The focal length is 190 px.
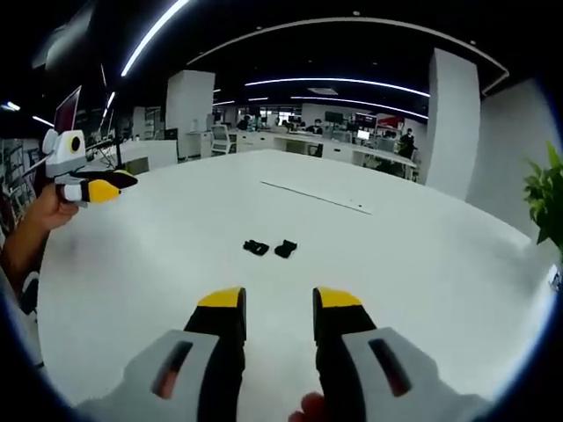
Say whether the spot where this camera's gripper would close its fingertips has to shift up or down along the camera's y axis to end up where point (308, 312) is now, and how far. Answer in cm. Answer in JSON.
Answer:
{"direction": "down", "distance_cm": 4.3}

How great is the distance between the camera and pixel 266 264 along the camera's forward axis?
21.6 cm

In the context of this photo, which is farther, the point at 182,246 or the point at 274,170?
the point at 274,170

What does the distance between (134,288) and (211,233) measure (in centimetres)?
14.3

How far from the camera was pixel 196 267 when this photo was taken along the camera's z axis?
0.199 meters

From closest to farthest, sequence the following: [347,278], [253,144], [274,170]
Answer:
[347,278] → [274,170] → [253,144]

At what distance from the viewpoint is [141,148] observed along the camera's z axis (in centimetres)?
150.3

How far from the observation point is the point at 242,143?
2973mm

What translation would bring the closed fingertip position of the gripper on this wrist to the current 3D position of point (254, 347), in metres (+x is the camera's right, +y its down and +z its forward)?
(-0.033, 0.059, -0.005)

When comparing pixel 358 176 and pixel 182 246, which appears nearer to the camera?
pixel 182 246

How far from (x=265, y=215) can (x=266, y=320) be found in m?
0.199

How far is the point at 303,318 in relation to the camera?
0.154 meters

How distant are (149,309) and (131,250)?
11.8cm

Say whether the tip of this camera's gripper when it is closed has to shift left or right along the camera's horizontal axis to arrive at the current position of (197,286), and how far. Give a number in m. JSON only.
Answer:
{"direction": "left", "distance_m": 0.102}

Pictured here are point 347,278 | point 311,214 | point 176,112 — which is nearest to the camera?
point 347,278

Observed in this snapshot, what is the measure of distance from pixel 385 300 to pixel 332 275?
0.072 meters

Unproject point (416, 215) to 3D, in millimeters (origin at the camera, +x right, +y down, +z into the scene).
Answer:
(342, 11, 377)

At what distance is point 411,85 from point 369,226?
458.3 centimetres

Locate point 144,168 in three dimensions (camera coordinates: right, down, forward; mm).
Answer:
(-1531, -484, 1625)

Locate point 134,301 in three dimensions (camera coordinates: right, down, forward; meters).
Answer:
(-0.155, 0.096, 0.131)

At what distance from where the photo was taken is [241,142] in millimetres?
2978

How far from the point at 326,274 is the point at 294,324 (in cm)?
7.8

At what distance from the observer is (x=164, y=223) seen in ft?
0.897

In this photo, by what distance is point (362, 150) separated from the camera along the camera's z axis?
6.849 ft

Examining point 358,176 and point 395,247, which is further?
point 358,176

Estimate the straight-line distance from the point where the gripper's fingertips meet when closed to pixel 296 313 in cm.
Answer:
5.3

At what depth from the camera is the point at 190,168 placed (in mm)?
621
